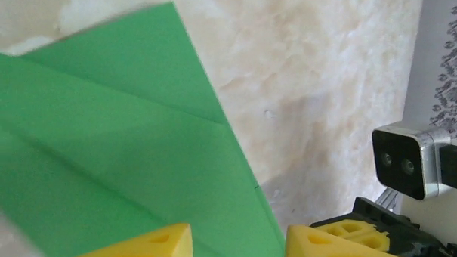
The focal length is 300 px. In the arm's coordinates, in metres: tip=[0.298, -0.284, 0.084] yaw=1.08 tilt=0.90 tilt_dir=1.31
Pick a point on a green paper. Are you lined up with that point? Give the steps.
Green paper: pixel (163, 165)
Spot straight below the gripper: (137, 186)
Gap right in the picture ≈ 0.011 m
Gap up in the picture ≈ 0.007 m
Picture right, in the arm's axes = (cos(yaw), sin(yaw)) = (cos(1.08), sin(1.08)) = (0.471, 0.882)
Picture up, in the arm's axes = (-sin(yaw), cos(yaw)) = (-0.882, 0.471)
Move = gap right · picture right + gap up · picture up = 0.011 · (0.471, 0.882) + 0.007 · (-0.882, 0.471) = (-0.001, 0.013) m
Target = tip + move = (0.298, -0.284) + (-0.001, 0.013) = (0.297, -0.271) m
Length of the move = √((-0.001)² + 0.013²) = 0.013 m
Lined up (within 0.02 m)? 0.013 < 0.02, so yes
